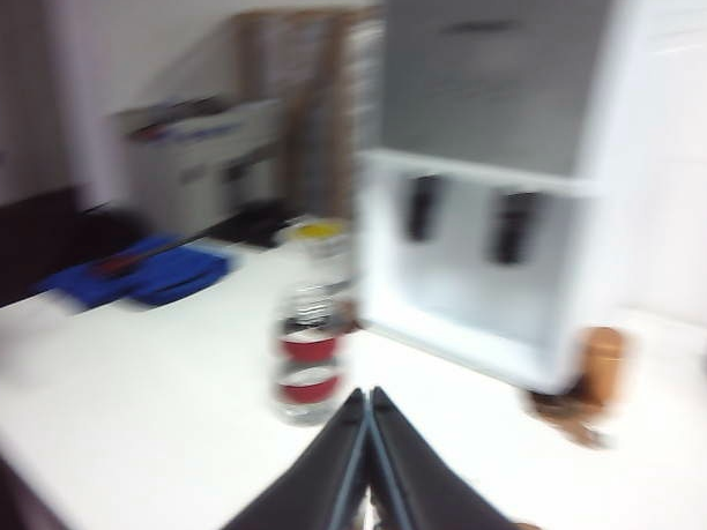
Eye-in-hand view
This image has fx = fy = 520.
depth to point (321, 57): 237.6 cm.
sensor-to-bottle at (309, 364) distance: 46.8 cm.
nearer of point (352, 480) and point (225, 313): Point (352, 480).
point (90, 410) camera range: 53.2 cm.
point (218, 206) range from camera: 230.9 cm.
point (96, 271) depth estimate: 77.1 cm.
